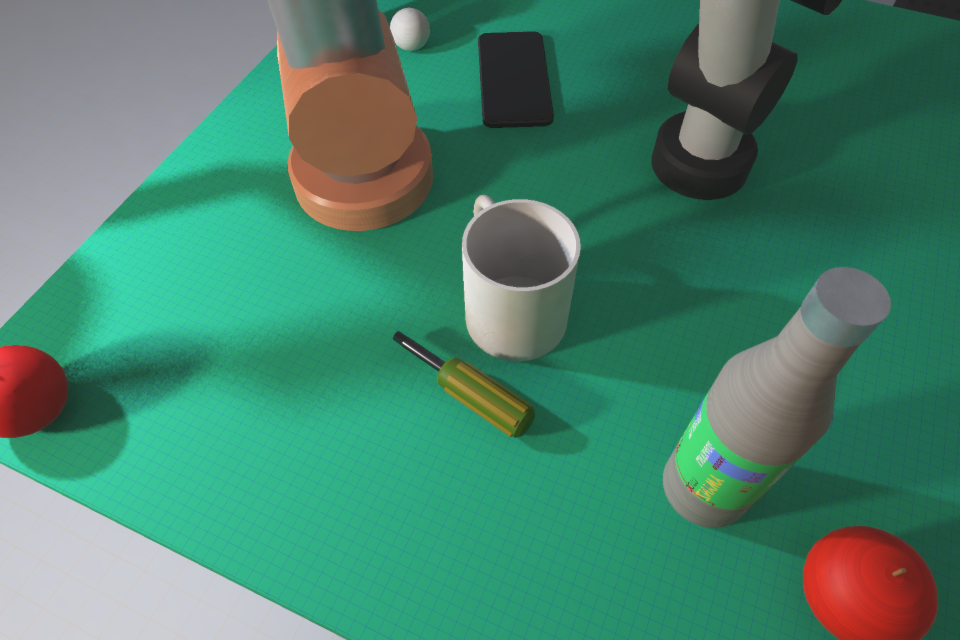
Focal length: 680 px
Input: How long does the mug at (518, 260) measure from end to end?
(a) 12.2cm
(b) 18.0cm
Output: a
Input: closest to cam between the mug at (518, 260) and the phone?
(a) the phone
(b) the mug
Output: b
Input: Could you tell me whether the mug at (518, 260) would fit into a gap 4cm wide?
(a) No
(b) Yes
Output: a
